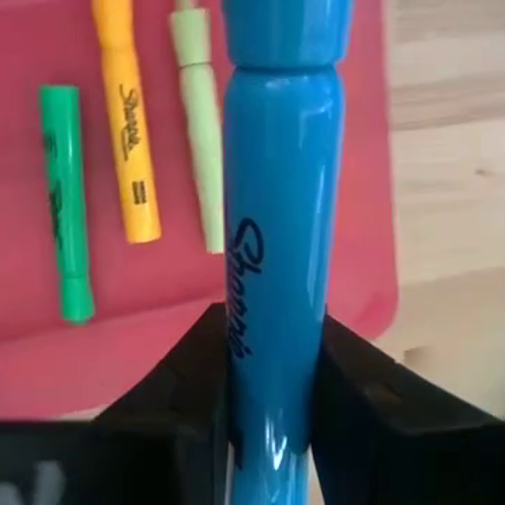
Going by the photo, to move the blue marker at pixel (288, 34) to where the green marker at pixel (61, 111) is, would you go right or left? -> left
Is the green marker at pixel (61, 111) narrow enough to fit between the fingers when they open to 2.7 cm? -> Yes
From the yellow-orange marker at pixel (117, 34), in which camera directions and by how much does the green marker at pixel (61, 111) lie? Left/right, up/down, forward/back please. Use centimetres. Use signs: + is right and up and forward. -> (-2.6, -3.4, 0.2)
Measured from the camera, is the yellow-orange marker at pixel (117, 34) closer or farther than the blue marker at pixel (288, 34)? -> farther
